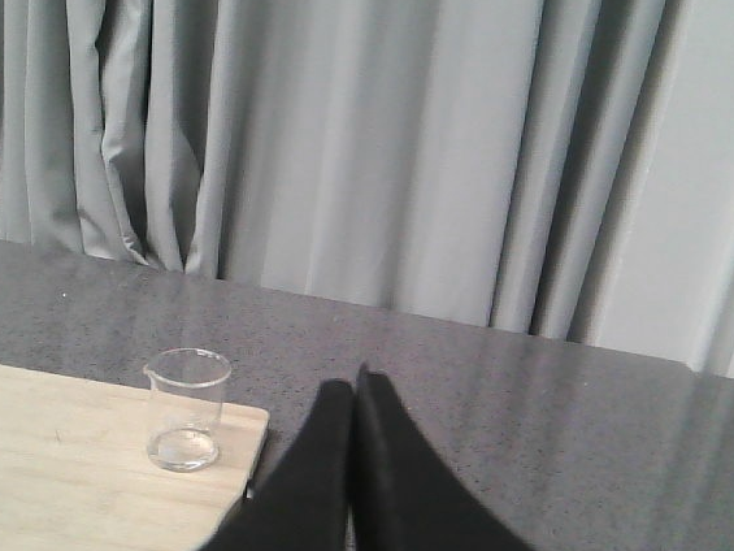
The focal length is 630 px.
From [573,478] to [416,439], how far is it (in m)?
0.455

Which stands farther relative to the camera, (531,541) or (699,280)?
(699,280)

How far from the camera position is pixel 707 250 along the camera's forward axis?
74.6 cm

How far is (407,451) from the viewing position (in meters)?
0.088

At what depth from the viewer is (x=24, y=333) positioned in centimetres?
57.2

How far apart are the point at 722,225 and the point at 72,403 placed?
69.1 cm

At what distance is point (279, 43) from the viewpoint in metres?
0.747

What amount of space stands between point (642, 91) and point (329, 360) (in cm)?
46.8

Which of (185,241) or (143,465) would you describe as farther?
(185,241)

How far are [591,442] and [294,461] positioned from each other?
20.96 inches

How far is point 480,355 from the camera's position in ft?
2.307

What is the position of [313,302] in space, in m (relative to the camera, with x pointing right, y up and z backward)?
(-0.065, -0.032, -0.775)

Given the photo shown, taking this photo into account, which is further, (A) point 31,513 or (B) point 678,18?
(B) point 678,18

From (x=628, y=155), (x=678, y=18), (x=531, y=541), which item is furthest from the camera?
(x=628, y=155)

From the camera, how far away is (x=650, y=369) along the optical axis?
0.749 m

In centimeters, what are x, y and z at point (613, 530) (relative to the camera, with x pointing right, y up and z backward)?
(16.8, -17.4, -44.7)

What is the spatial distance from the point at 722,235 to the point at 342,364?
1.531ft

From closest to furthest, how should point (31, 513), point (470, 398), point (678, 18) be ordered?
point (31, 513) → point (470, 398) → point (678, 18)

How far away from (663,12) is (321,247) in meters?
0.467

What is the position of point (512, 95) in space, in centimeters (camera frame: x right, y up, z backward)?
(16.2, 20.0, -70.5)

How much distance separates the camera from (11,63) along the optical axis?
2.377 feet

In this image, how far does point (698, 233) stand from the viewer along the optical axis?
0.741 m

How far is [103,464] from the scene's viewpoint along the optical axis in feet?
1.278
